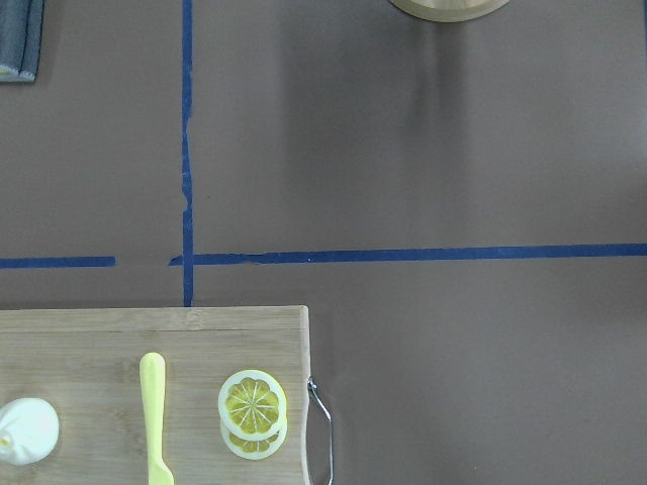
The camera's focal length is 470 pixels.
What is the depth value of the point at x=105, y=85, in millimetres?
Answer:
About 448 millimetres.
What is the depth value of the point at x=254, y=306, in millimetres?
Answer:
About 420 millimetres.
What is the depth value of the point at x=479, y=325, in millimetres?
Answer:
About 392 millimetres.
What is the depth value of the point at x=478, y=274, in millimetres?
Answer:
About 394 millimetres.
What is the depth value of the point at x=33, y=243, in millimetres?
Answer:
About 453 millimetres.
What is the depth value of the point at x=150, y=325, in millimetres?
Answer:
About 416 millimetres.
